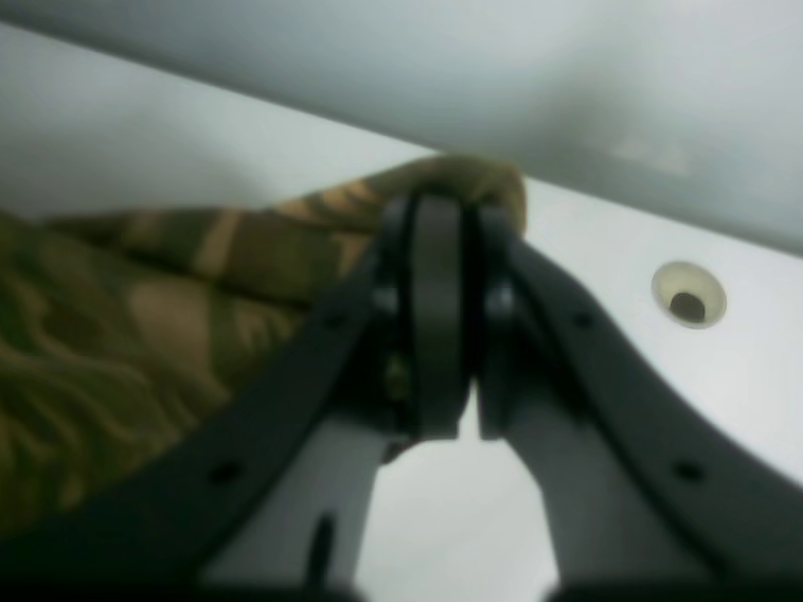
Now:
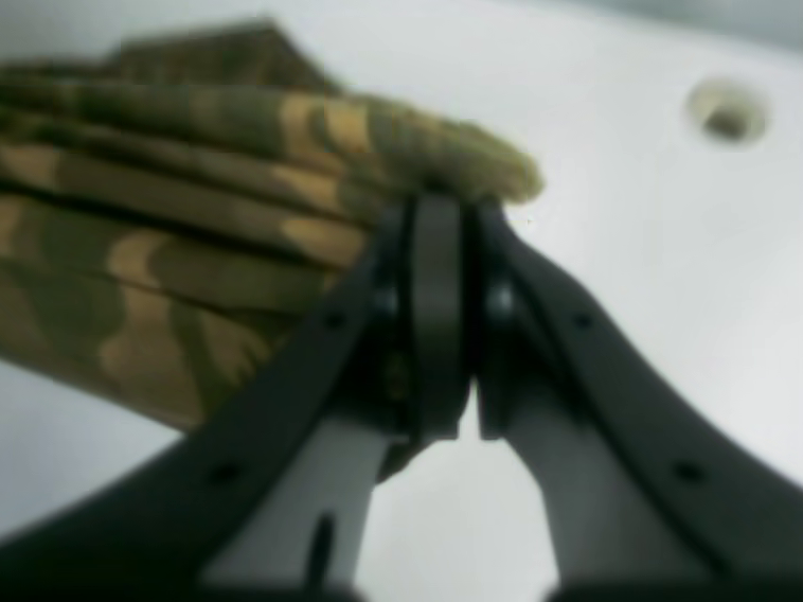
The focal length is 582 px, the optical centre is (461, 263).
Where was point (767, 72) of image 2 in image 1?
[718, 260]
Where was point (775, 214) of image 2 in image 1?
[735, 393]
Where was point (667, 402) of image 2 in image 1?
on the gripper
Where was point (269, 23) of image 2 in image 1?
[277, 205]
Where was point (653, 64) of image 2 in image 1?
[619, 250]
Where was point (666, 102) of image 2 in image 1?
[633, 286]
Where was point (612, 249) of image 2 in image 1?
hidden
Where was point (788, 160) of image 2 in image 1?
[742, 341]
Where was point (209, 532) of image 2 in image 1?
on the gripper
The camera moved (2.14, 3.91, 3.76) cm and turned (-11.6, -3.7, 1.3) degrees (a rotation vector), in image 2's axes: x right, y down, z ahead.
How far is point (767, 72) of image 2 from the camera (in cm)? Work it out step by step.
Match in image 1: (718, 260)
Lens distortion: small
With the camera's turn undone = (718, 260) rotated by (11.6, 3.7, -1.3) degrees = (770, 132)
Shift in y = 132 - 72 = 60 px
Pixels from centre = 132 - 263 = -131 px
Depth = (focal length * move down - pixels from centre * move ahead) / shift = (582 * 3.91 - (-131) * 3.76) / 60 = (2275.62 - (-492.56)) / 60 = 2768.18 / 60 = 46.1 cm
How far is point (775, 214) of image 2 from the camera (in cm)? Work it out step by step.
Match in image 1: (735, 393)
Lens distortion: small
With the camera's turn undone = (735, 393) rotated by (11.6, 3.7, -1.3) degrees = (777, 269)
Shift in y = 269 - 214 = 55 px
Pixels from centre = 269 - 263 = 6 px
Depth = (focal length * move down - pixels from centre * move ahead) / shift = (582 * 3.91 - 6 * 3.76) / 55 = (2275.62 - 22.56) / 55 = 2253.06 / 55 = 41.0 cm
